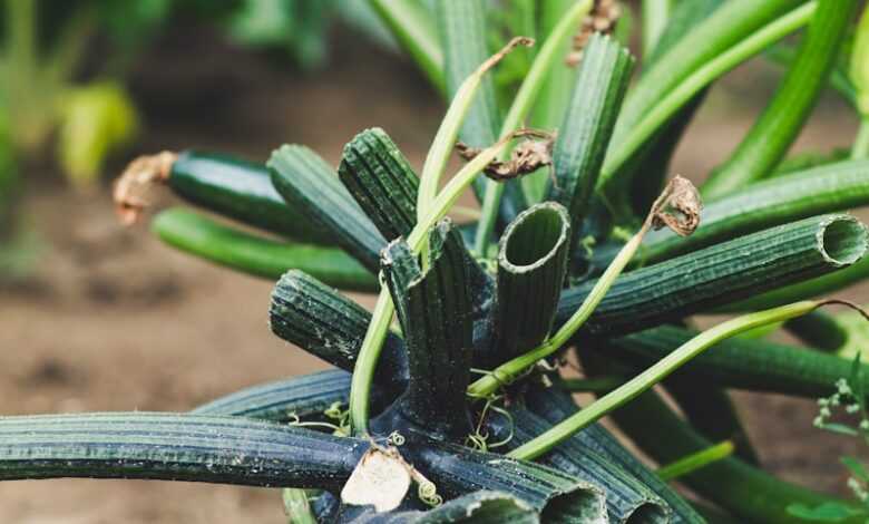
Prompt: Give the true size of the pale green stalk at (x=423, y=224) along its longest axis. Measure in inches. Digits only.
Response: 6.0

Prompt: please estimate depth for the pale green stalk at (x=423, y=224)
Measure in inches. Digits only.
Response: 22.6

